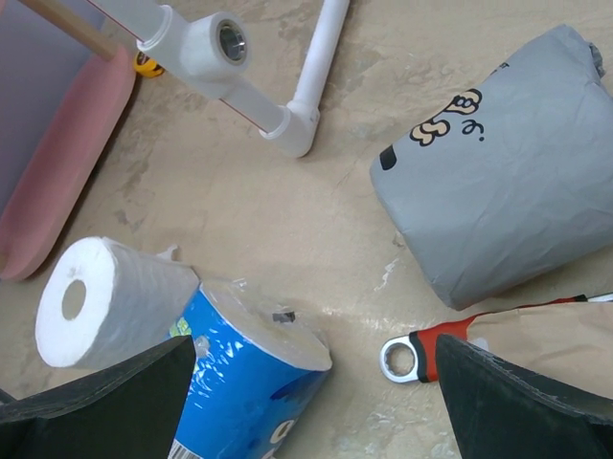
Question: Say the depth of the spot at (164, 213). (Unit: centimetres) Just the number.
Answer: 50.0

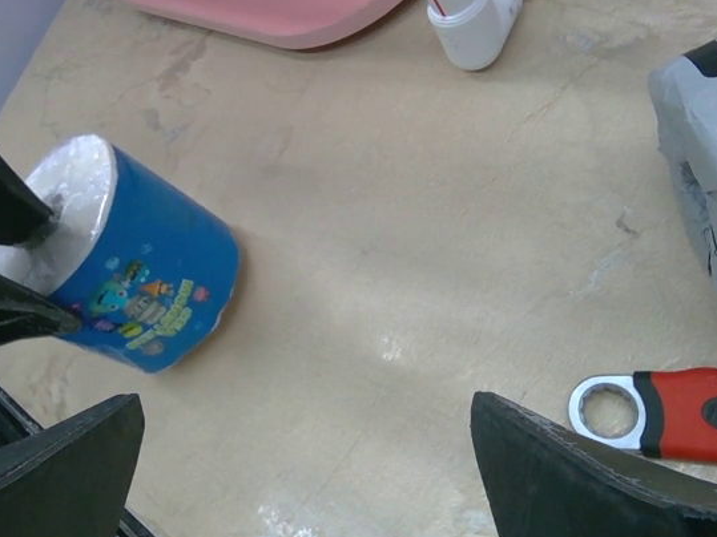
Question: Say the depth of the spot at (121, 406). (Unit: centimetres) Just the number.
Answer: 12.4

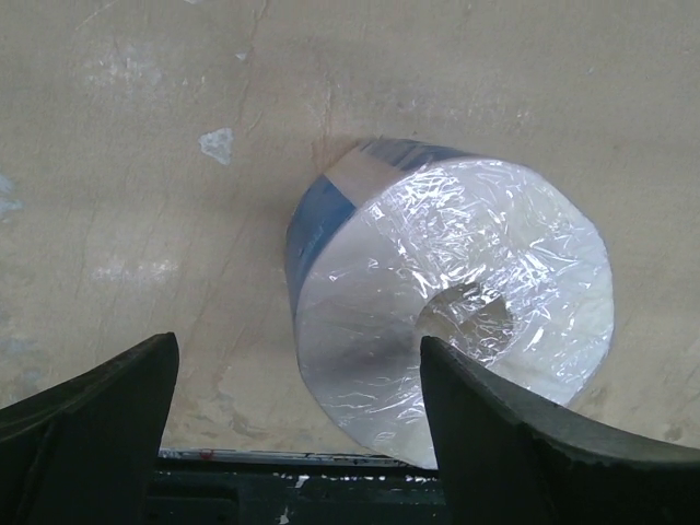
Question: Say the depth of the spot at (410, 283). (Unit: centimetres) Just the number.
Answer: 14.9

